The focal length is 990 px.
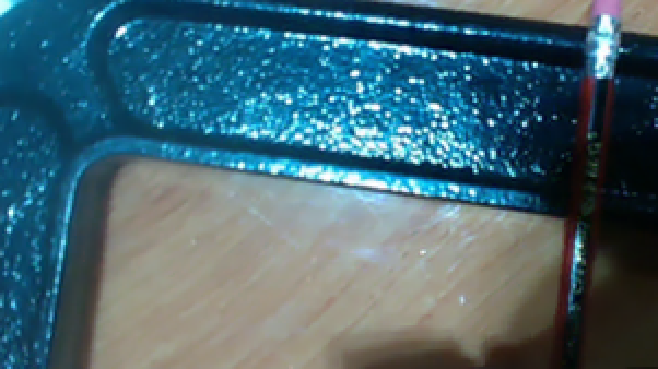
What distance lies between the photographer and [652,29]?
0.24 meters

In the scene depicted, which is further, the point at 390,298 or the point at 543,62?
the point at 390,298

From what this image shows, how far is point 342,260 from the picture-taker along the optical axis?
0.25 meters

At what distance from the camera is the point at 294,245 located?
0.837ft

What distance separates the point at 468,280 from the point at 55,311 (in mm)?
102

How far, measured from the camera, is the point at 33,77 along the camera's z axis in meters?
0.24

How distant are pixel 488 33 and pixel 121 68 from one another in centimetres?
8.9

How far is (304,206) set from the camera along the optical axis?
10.01 inches

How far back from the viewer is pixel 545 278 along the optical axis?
0.25 m

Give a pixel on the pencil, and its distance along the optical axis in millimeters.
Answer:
(580,210), 234 millimeters

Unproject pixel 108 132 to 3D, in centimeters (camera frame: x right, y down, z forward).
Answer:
(-5.3, -1.3, 24.3)

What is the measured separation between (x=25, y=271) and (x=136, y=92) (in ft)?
0.17

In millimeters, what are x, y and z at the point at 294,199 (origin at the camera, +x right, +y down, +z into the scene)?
(-9, 4, 254)

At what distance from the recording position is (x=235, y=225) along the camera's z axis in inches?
10.10

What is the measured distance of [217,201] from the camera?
25.6 centimetres

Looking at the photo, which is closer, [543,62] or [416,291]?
[543,62]

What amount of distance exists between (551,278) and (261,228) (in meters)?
0.08
